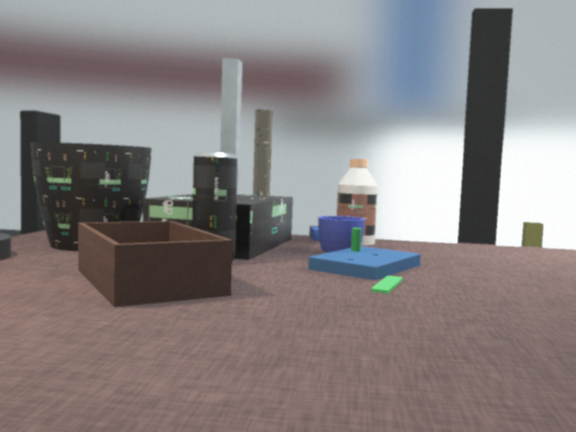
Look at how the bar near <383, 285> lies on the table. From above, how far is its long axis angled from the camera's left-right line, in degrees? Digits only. 67
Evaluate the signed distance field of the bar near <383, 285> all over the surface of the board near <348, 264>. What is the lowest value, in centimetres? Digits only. 0.6
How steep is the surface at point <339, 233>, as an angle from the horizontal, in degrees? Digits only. 85
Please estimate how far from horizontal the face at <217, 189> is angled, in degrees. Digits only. 90
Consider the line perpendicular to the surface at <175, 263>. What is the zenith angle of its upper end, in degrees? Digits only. 90
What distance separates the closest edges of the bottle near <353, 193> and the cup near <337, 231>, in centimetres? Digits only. 4.1
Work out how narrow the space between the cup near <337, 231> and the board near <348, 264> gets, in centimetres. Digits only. 2.4
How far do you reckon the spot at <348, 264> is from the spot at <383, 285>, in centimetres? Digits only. 6.8
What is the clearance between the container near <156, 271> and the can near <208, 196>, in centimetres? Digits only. 2.4
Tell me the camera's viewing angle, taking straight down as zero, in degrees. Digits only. 85
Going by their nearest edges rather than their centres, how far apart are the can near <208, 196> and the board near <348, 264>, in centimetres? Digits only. 9.1
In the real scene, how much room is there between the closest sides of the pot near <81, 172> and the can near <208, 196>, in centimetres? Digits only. 10.7
